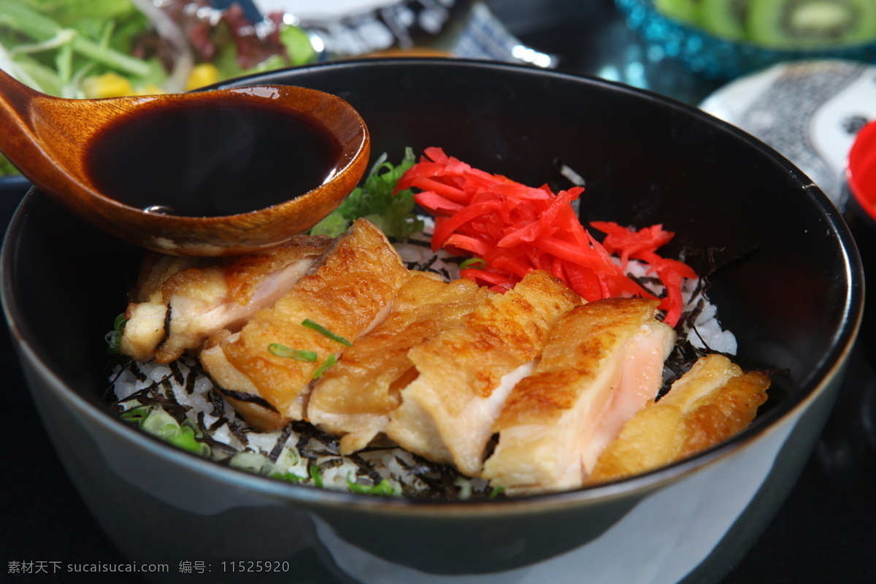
Estimate the distance between the camera and point (132, 228).
20.3 cm
camera to the dark brown sauce distance pls
22.5 cm
How far off is point (688, 441) from whoever took this picture?
19.2 cm
